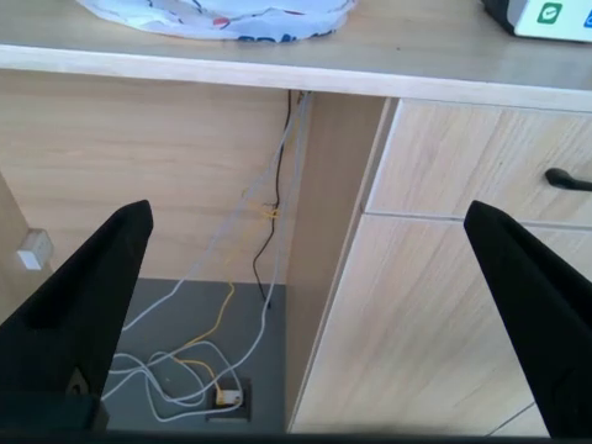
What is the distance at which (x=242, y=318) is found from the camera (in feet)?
3.949

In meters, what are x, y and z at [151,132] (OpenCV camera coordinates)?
(-0.324, -0.199, 0.916)

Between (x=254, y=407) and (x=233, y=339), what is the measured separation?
0.194m

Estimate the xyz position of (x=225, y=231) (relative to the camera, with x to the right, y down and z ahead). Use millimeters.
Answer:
(-195, 27, 1134)

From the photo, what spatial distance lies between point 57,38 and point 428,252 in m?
0.412

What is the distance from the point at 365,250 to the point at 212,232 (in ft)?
2.408

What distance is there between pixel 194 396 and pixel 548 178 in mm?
965

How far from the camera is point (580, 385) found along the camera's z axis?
3.30 inches

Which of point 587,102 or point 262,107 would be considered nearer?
point 587,102

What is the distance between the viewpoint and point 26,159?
0.964m

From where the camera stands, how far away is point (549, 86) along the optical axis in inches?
13.30

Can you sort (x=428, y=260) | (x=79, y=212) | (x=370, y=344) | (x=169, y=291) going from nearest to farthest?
1. (x=428, y=260)
2. (x=370, y=344)
3. (x=79, y=212)
4. (x=169, y=291)

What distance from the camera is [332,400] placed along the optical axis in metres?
0.774

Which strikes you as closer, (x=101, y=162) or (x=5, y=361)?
(x=5, y=361)

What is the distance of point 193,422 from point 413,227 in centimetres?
85.2

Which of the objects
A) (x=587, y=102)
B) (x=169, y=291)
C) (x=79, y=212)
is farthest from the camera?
(x=169, y=291)

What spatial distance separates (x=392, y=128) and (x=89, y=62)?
248mm

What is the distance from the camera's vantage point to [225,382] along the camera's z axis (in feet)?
3.555

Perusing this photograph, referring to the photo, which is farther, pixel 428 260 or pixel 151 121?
pixel 151 121

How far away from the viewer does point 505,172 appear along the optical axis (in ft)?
1.297

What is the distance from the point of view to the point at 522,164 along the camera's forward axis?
1.279ft

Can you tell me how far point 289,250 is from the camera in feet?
3.898

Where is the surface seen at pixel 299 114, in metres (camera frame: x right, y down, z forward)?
(0.006, -0.225, 0.868)
